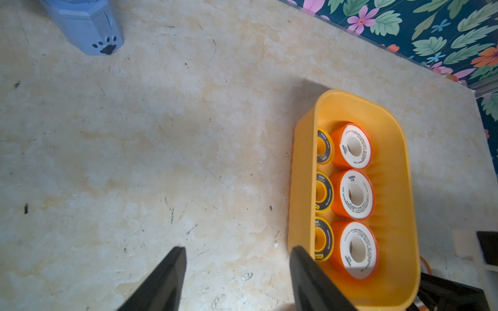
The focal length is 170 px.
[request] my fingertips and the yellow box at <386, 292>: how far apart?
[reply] About 23.5 cm from the yellow box at <386, 292>.
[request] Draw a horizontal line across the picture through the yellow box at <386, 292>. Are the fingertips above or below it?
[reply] The fingertips appear above the yellow box at <386, 292> in the picture.
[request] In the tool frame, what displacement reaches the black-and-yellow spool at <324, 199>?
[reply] You'd move 11.8 cm right, 7.4 cm down and 13.2 cm forward.
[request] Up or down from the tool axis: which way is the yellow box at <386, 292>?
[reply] In the tool frame, the vertical direction toward the yellow box at <386, 292> is down.
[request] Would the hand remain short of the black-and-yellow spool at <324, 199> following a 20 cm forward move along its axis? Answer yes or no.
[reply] no
